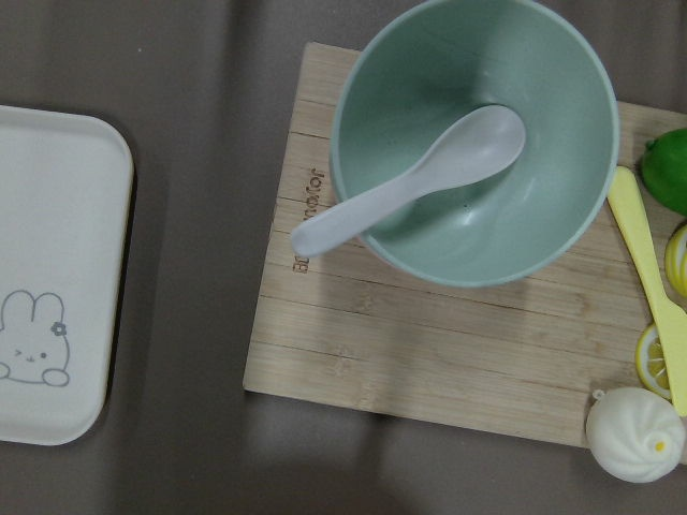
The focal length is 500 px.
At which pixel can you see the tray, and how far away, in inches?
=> (54,269), 13.3 inches
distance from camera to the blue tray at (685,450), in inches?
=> There isn't a blue tray in this view.
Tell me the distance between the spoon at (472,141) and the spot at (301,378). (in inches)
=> Approx. 7.3 inches.
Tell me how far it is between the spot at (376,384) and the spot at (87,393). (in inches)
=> Approx. 7.7 inches.
